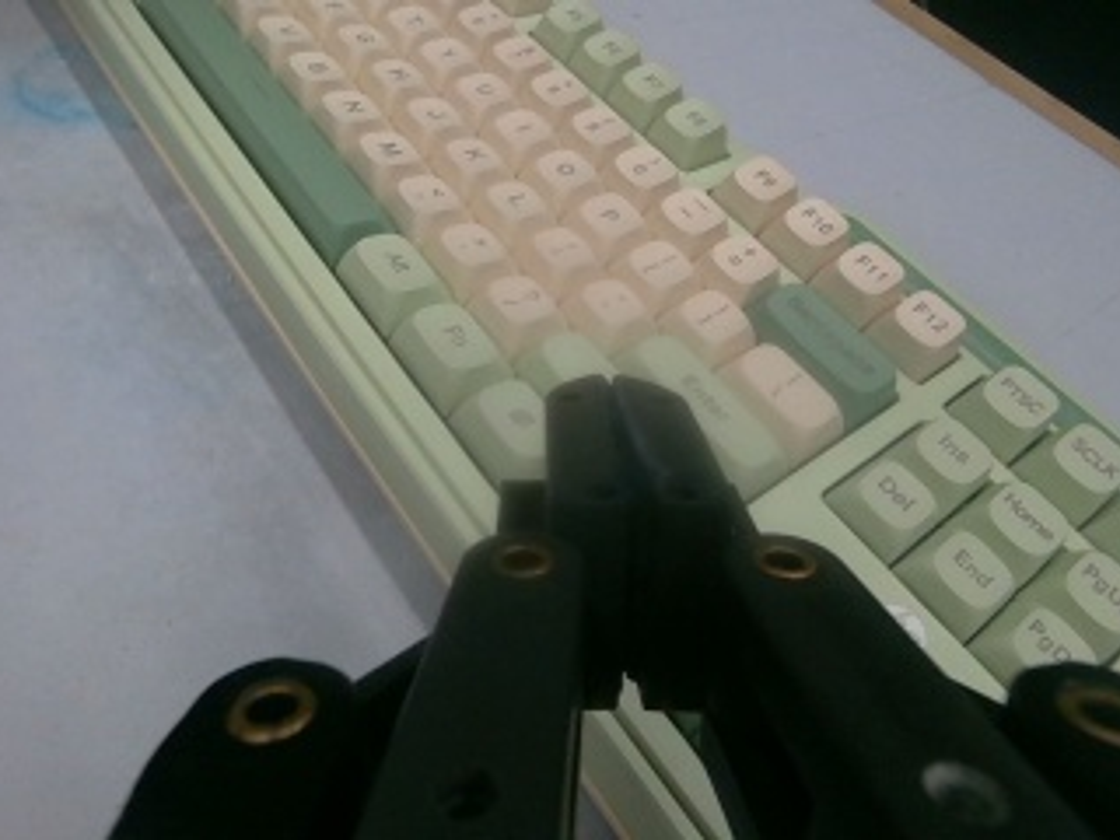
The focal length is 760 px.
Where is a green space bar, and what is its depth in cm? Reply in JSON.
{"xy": [320, 190], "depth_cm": 17.4}
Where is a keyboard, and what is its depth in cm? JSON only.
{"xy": [505, 222], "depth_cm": 18.1}
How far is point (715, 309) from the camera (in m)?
0.175
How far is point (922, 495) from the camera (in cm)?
15.4
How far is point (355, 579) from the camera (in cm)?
14.9
